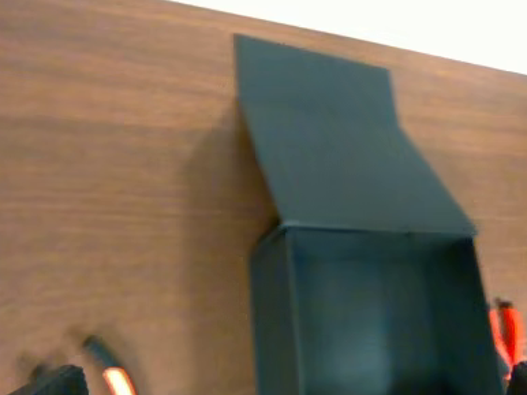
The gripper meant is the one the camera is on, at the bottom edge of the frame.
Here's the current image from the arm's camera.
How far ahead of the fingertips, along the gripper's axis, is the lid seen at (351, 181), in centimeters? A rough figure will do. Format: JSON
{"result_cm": 31}

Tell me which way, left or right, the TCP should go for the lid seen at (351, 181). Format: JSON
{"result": "right"}

